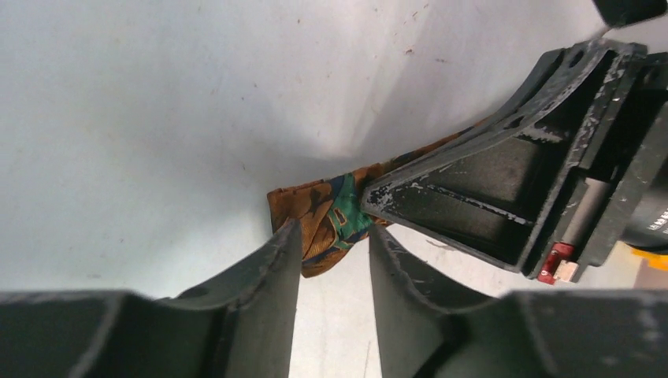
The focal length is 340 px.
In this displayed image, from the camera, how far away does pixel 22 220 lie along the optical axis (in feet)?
0.362

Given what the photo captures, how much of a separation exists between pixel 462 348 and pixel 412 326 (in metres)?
0.016

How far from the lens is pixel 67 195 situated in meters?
0.116

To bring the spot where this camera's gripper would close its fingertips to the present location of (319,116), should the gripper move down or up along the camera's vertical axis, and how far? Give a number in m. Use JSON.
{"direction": "up", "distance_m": 0.054}

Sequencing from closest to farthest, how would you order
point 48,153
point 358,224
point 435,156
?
point 48,153 < point 435,156 < point 358,224

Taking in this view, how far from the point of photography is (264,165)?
158 mm

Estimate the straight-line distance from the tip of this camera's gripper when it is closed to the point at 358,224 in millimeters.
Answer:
41

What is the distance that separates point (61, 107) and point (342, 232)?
12.8 cm

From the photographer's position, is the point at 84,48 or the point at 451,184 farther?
the point at 451,184

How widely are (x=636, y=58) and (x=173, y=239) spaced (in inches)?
7.42

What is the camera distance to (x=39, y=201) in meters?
0.112

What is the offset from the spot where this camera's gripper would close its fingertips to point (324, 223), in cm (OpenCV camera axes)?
(-0.3, -0.1, 2.4)

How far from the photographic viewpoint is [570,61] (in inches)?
5.47

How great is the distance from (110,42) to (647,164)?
198mm

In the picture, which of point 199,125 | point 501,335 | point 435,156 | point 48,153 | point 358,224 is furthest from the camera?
point 358,224

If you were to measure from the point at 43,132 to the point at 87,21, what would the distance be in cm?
4.0

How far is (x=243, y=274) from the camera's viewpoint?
0.088 metres

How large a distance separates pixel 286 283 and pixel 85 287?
3.04 inches

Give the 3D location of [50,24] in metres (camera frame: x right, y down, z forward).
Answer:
(-0.091, -0.052, 0.106)

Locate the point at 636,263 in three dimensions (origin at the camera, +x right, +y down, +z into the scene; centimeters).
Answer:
(57.3, 14.0, 63.9)

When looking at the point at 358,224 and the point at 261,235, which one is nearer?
the point at 261,235

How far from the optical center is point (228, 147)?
147 millimetres

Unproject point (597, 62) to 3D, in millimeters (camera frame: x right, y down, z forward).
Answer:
(98, -47, 125)

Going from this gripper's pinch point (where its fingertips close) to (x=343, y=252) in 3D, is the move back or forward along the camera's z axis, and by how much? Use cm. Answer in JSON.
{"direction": "forward", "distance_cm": 3.7}

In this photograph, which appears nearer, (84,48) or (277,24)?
(84,48)

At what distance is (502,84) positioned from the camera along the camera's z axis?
26.3 cm

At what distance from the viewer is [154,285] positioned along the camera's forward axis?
138 mm
